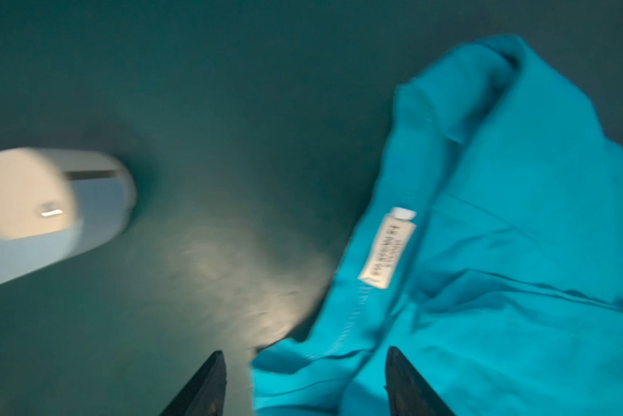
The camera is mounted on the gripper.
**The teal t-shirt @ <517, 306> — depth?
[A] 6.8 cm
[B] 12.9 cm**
B

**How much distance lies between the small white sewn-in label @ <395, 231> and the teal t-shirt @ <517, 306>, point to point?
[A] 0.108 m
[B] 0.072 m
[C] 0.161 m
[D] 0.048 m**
B

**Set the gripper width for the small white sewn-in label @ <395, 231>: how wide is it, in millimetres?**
17 mm

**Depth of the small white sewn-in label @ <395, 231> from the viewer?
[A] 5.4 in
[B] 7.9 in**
A

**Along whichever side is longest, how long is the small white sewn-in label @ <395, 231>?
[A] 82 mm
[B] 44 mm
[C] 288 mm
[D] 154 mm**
B

